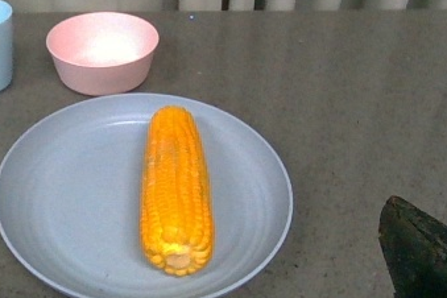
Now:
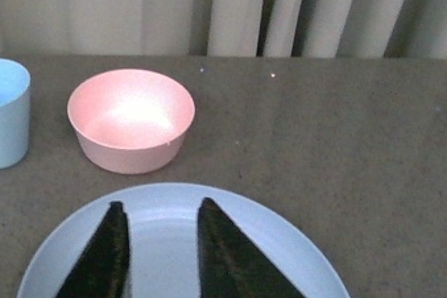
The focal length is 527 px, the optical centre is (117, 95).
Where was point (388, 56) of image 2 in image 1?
[344, 8]
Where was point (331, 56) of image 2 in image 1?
[290, 8]
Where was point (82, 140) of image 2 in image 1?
[57, 64]
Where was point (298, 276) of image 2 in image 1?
[243, 159]
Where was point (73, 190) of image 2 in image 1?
[50, 109]
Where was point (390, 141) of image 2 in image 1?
[337, 70]
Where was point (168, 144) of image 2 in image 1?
[132, 64]
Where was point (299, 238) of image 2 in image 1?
[244, 128]
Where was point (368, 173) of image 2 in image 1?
[314, 92]
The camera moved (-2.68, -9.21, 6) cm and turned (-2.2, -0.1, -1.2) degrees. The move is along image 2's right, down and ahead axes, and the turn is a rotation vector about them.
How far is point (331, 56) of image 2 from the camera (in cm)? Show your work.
Same point in image 1: (290, 8)
Lens distortion: small
Corrected for the turn = (290, 8) rotated by (2.2, 0.1, 1.2) degrees = (294, -9)
Shift in y = -9 - 56 = -65 px
Pixels from centre = -9 - 95 = -104 px
Depth = (focal length * move down - pixels from centre * move ahead) / shift = (527 * (-9.21) - (-104) * 6) / (-65) = (-4853.67 - (-624)) / (-65) = -4229.67 / (-65) = 65.1 cm
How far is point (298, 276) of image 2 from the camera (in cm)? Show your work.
Same point in image 1: (243, 159)
Lens distortion: small
Corrected for the turn = (243, 159) rotated by (2.2, 0.1, 1.2) degrees = (242, 141)
Shift in y = 141 - 276 = -135 px
Pixels from centre = 141 - 95 = 46 px
Depth = (focal length * move down - pixels from centre * move ahead) / shift = (527 * (-9.21) - 46 * 6) / (-135) = (-4853.67 - 276) / (-135) = -5129.67 / (-135) = 38.0 cm
